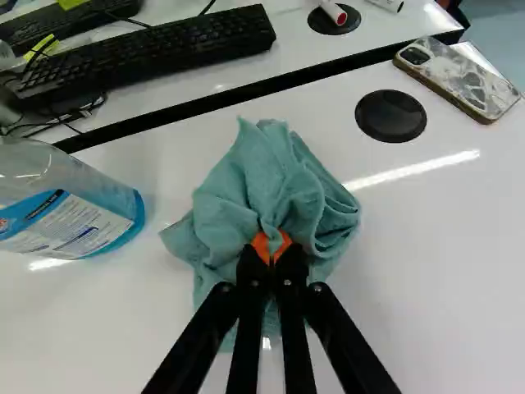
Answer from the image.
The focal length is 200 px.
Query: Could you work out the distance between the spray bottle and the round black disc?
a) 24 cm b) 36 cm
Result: b)
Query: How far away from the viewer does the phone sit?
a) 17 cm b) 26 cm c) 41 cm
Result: b)
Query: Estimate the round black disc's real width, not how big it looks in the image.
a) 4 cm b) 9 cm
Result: b)
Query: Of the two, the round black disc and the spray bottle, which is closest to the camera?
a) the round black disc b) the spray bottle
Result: b)
